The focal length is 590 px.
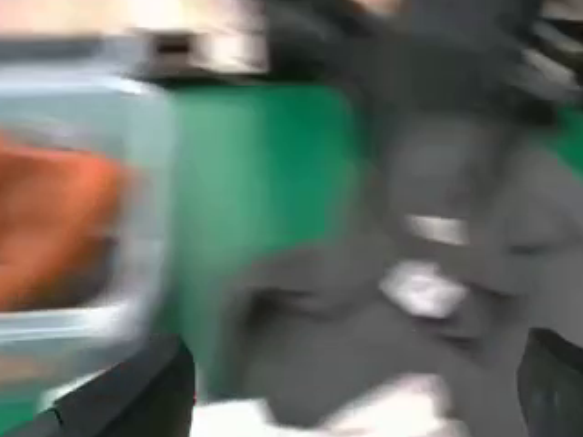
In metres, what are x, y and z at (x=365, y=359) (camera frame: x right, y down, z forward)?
(0.054, 0.103, 0.421)

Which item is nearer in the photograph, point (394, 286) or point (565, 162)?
point (394, 286)

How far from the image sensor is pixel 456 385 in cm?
41.0

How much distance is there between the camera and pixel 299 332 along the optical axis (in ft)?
1.424

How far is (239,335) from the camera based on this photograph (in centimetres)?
43.1

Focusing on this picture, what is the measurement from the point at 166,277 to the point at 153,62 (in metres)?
0.258

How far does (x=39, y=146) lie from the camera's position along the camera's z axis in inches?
15.87

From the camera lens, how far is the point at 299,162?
0.546 meters

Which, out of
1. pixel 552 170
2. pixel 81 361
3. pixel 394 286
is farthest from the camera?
pixel 552 170

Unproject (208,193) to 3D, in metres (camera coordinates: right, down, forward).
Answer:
(-0.072, -0.021, 0.518)

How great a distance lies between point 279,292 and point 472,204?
17.9 centimetres

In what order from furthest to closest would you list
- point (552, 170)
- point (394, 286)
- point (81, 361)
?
point (552, 170) → point (394, 286) → point (81, 361)

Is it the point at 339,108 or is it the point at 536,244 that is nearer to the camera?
the point at 536,244

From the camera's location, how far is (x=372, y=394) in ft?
1.309

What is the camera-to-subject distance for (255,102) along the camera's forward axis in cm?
59.2

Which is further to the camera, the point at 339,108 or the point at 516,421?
the point at 339,108

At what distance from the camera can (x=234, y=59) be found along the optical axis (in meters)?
0.621

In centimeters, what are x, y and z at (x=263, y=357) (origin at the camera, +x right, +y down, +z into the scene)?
(-2.0, 10.1, 42.1)

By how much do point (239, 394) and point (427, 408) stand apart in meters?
0.128

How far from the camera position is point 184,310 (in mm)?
445

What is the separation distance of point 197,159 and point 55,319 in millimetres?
248

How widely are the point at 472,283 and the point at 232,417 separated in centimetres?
21.1

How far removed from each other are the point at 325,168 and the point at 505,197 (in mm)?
160
